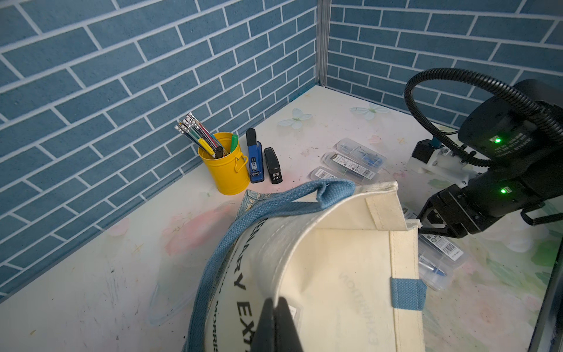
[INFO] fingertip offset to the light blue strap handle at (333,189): 3.8 centimeters to the right, 2.9 centimeters up, 5.2 centimeters forward
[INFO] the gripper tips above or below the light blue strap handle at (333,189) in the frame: below
